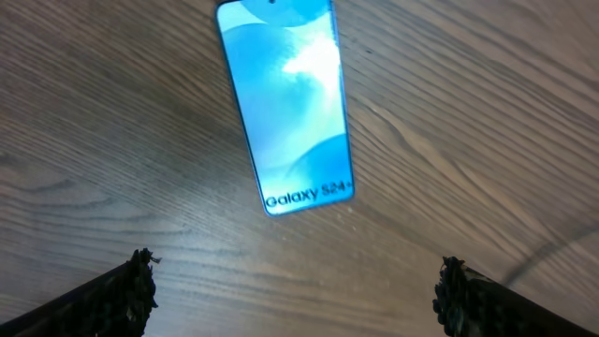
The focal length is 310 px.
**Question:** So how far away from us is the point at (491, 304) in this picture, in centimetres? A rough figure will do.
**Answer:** 7

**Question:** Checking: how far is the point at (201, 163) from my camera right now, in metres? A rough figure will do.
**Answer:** 0.23

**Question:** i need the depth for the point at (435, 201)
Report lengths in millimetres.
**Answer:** 275

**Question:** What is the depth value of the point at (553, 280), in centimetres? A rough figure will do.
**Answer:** 34

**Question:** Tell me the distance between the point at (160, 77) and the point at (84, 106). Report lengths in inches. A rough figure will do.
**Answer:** 2

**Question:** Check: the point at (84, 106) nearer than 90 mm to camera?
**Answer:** No

